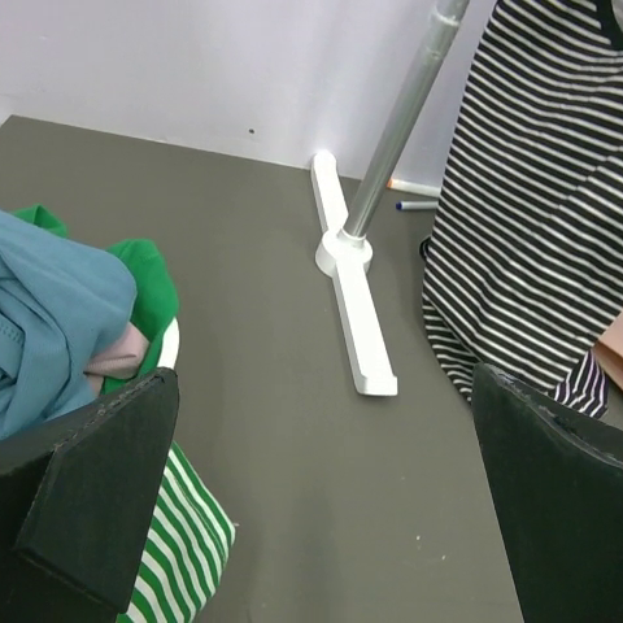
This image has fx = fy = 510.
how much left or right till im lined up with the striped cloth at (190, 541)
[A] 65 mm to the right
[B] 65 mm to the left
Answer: B
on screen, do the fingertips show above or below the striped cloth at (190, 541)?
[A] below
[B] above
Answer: B
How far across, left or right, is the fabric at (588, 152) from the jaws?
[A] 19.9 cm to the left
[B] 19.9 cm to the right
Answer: B
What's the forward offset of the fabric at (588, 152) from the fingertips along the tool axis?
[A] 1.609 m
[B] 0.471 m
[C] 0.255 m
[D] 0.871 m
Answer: C
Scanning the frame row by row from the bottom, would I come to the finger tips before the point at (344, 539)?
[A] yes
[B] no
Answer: B
